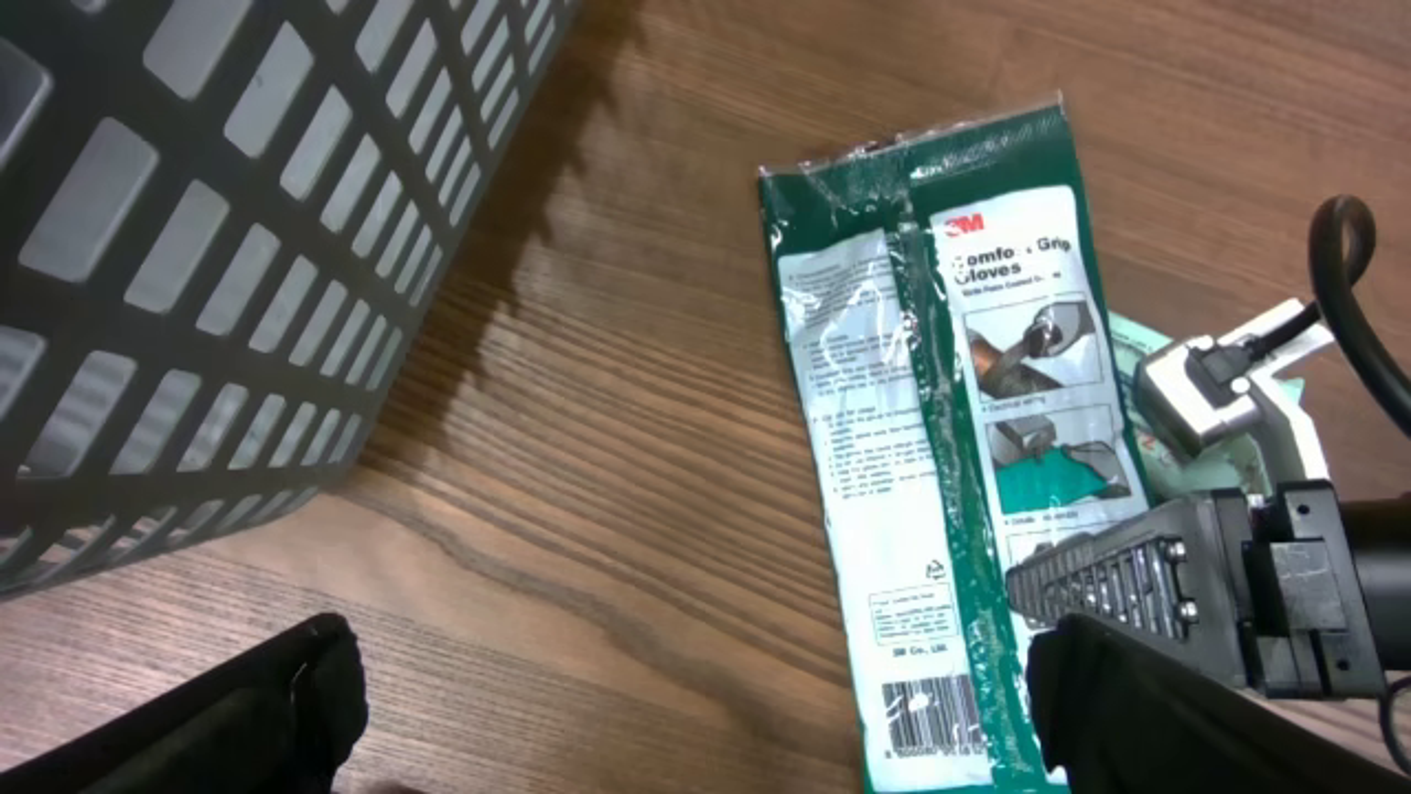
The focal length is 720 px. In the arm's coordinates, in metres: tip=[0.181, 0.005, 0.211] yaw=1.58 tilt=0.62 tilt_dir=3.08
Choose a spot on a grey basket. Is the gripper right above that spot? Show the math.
Grey basket: at (252, 142)
Spot straight below the gripper: (679, 555)
Error right in the picture ~ -0.094 m
Error up in the picture ~ 0.094 m
Picture right, in the arm's axes = (cos(yaw), sin(yaw)) = (cos(1.58), sin(1.58)) = (-0.009, 1.000)
Picture up, in the arm's axes = (-sin(yaw), cos(yaw)) = (-1.000, -0.009)
Move = error right * picture right + error up * picture up = -0.094 * (-0.009, 1.000) + 0.094 * (-1.000, -0.009) = (-0.093, -0.095) m
Goal = tip + move = (0.181, 0.005) + (-0.093, -0.095) = (0.088, -0.090) m
Distance to move = sqrt((-0.093)**2 + (-0.095)**2) = 0.133 m
Lined up (within 0.02 m)? 0.133 >= 0.02, so no
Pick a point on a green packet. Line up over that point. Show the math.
Green packet: at (933, 263)
Spot straight below the gripper: (679, 555)
Error right in the picture ~ 0.114 m
Error up in the picture ~ 0.133 m
Picture right, in the arm's axes = (cos(yaw), sin(yaw)) = (cos(1.58), sin(1.58)) = (-0.009, 1.000)
Picture up, in the arm's axes = (-sin(yaw), cos(yaw)) = (-1.000, -0.009)
Move = error right * picture right + error up * picture up = 0.114 * (-0.009, 1.000) + 0.133 * (-1.000, -0.009) = (-0.134, 0.113) m
Goal = tip + move = (0.181, 0.005) + (-0.134, 0.113) = (0.047, 0.118) m
Distance to move = sqrt((-0.134)**2 + 0.113**2) = 0.175 m
Lined up to begin with (within 0.02 m)? 0.175 >= 0.02, so no
